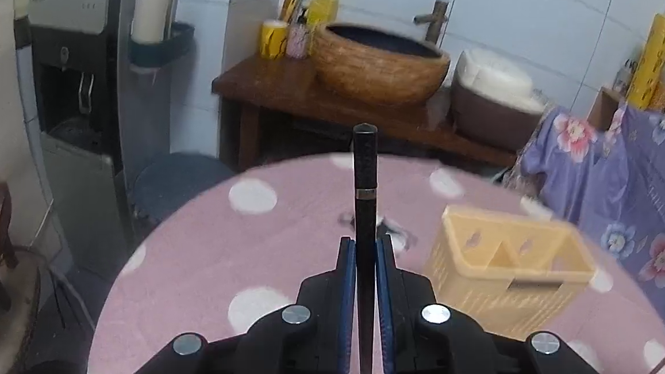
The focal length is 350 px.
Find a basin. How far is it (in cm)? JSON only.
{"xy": [372, 65], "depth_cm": 79.8}
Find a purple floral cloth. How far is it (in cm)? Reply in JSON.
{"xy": [638, 187], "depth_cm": 85.8}
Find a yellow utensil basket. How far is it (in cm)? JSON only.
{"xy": [510, 273], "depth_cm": 23.1}
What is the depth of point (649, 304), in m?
0.426
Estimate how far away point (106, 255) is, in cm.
83.3
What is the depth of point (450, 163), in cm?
90.7
